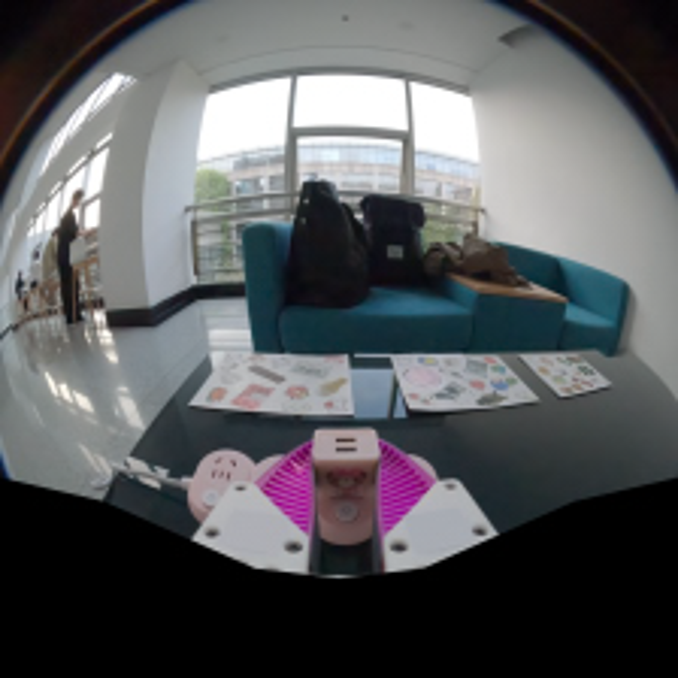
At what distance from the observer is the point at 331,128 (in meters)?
2.15

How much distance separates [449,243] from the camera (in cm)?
95.4

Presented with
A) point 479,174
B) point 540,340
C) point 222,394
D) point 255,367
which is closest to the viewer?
point 222,394

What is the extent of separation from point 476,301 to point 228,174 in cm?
287.8

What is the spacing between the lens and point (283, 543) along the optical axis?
0.200ft

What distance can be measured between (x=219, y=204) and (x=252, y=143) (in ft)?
2.61

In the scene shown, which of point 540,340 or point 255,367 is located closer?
point 255,367

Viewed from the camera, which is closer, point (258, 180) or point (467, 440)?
point (467, 440)

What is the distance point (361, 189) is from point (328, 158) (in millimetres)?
497

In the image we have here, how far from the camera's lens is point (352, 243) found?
2.446ft

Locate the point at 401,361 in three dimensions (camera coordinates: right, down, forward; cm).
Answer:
(10.0, 3.8, 42.3)

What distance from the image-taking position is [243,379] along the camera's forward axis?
1.221ft

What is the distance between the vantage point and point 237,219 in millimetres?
2474

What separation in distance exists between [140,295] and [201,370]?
2.20m

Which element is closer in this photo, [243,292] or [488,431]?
[488,431]

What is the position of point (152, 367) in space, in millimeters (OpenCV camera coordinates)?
(-1105, 175, 1272)

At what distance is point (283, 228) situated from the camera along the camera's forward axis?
2.512 ft

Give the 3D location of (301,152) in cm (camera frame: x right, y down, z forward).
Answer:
(-40.8, -196.7, 228.2)

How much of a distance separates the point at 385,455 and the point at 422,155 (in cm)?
300.8

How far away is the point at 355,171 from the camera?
2351mm

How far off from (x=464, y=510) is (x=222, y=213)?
305.4cm

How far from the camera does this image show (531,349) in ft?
2.52

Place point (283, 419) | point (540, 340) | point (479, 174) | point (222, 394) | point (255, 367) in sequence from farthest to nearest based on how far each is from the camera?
point (479, 174) → point (540, 340) → point (255, 367) → point (222, 394) → point (283, 419)
